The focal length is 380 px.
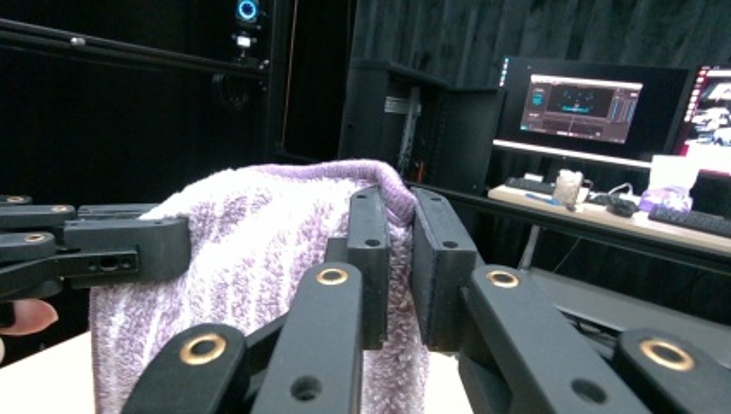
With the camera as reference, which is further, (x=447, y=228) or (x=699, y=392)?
(x=447, y=228)

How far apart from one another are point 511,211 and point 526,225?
37.43 inches

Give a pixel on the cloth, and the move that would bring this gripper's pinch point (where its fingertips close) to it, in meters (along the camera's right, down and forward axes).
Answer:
(250, 226), offset (-0.051, 0.001, 0.025)

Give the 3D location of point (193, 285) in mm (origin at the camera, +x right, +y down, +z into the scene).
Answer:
(-62, 29, 135)

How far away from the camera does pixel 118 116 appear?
1125 mm

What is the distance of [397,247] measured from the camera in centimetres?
10.4

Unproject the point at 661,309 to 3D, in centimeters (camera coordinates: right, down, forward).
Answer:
(112.3, 39.1, 140.8)

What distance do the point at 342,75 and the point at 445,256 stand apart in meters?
1.462

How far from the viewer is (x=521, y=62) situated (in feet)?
4.876

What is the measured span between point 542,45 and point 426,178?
34.40 inches

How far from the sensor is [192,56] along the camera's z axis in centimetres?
120.3

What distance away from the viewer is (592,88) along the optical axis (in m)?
1.402

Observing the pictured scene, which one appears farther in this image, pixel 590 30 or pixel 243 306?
pixel 590 30

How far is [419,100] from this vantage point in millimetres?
2071

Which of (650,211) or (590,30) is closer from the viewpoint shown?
(650,211)

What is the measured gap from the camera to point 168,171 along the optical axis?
1.308m

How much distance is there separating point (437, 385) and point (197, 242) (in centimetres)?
45.1

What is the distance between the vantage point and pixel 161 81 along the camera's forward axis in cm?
120.7
